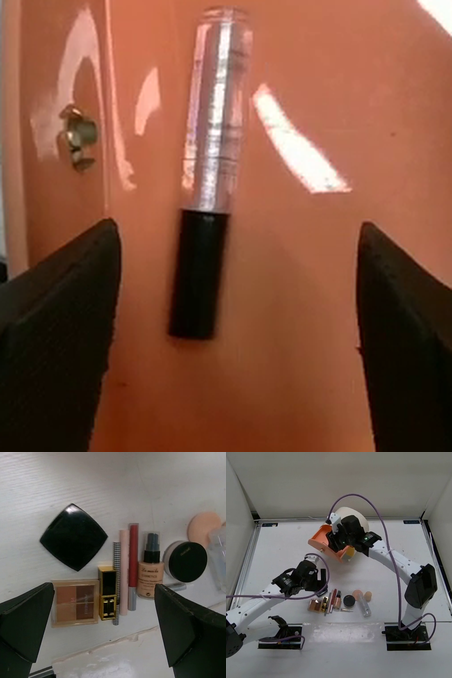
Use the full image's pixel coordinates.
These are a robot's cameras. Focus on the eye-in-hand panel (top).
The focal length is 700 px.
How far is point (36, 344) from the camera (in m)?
0.096
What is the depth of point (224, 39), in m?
0.193
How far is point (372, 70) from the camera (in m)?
0.196
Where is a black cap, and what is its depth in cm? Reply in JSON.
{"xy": [198, 276], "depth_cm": 18.4}
